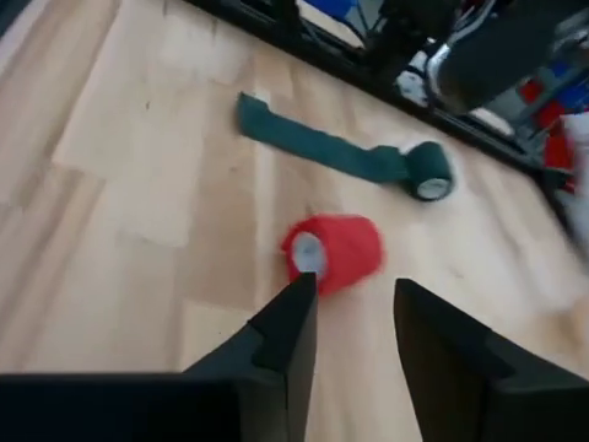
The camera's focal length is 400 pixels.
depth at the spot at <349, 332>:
27 centimeters
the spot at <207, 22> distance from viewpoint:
42 centimeters
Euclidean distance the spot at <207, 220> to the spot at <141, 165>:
6 centimeters
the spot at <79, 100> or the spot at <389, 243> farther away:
The spot at <389, 243>
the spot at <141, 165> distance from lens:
27 centimeters
